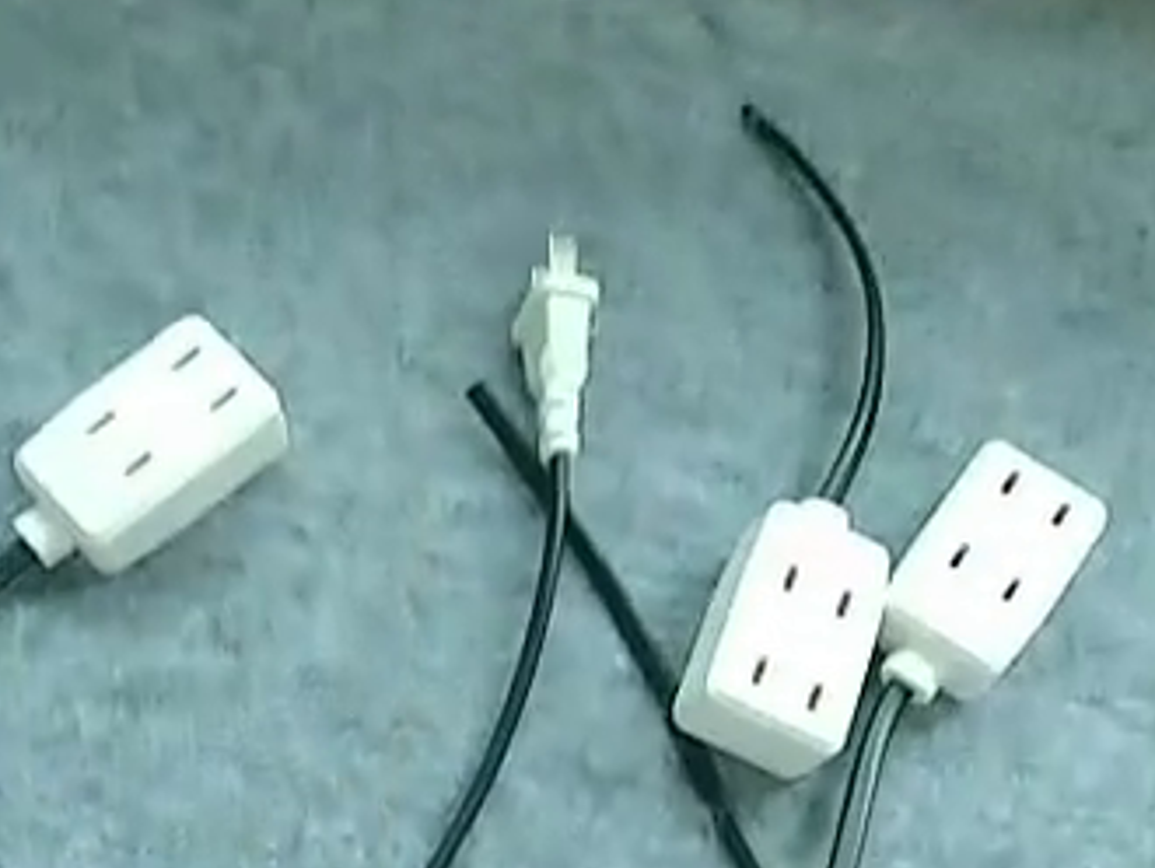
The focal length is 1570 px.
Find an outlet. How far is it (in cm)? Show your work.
Pixel: (1013, 533)
Endpoints: (926, 529), (1050, 615)
Apparent size = sqrt((1050 - 926)^2 + (615 - 529)^2) = 151 px
Actual size: about 2.9 cm
Depth = focal length * actual size / apparent size = 1570 * 2.9 / 151 = 30.2 cm
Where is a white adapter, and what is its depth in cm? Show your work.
Pixel: (180, 421)
Endpoints: (25, 541), (254, 369)
Apparent size = sqrt((254 - 25)^2 + (541 - 369)^2) = 286 px
Actual size: about 5.6 cm
Depth = focal length * actual size / apparent size = 1570 * 5.6 / 286 = 30.7 cm
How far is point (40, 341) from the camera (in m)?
0.333
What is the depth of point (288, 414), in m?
0.331
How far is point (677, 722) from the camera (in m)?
0.311
